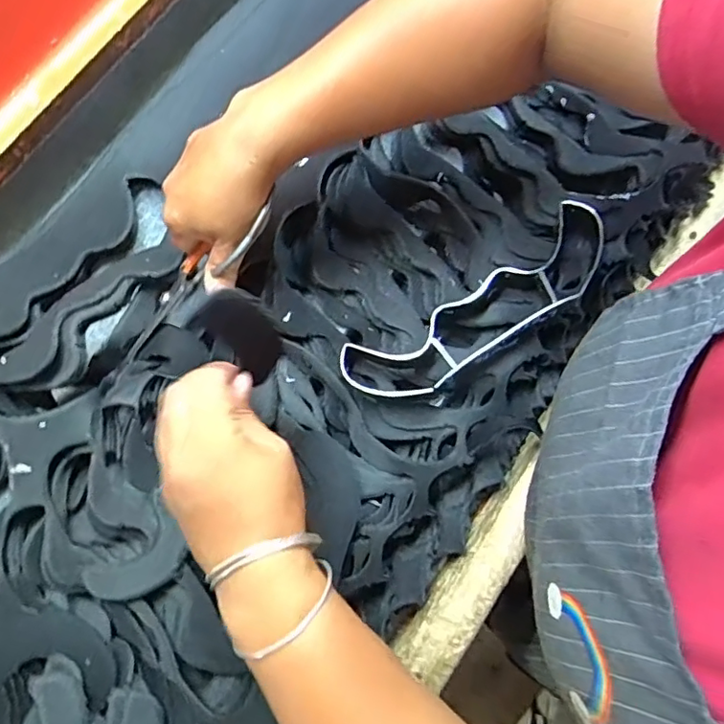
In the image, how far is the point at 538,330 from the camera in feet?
1.503

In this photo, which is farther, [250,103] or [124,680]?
[124,680]

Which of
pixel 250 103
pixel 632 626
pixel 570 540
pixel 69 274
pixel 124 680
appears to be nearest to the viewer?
pixel 632 626

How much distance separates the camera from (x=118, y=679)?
15.99 inches

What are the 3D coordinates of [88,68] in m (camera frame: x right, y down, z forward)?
(-0.221, -0.238, 0.460)

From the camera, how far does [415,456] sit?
459 mm

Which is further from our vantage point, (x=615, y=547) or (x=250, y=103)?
(x=250, y=103)

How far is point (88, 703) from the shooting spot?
396 mm

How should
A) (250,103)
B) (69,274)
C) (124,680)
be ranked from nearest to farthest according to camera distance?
(250,103) → (124,680) → (69,274)

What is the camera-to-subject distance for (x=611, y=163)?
474 millimetres

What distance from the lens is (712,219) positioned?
1.582ft

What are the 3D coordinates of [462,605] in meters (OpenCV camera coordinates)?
(0.075, 0.184, 0.428)

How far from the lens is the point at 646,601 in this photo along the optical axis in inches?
9.00

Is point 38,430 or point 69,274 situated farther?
point 69,274

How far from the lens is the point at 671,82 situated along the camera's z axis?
27.1cm

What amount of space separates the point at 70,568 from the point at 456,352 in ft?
1.116

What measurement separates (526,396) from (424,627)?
199mm

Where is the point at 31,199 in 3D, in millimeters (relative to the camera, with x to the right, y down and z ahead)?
(-305, -149, 523)

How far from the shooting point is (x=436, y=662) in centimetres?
41.9

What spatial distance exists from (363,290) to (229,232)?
136 millimetres

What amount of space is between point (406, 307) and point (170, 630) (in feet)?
1.039

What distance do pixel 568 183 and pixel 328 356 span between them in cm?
25.0

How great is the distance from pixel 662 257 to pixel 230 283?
0.366 m
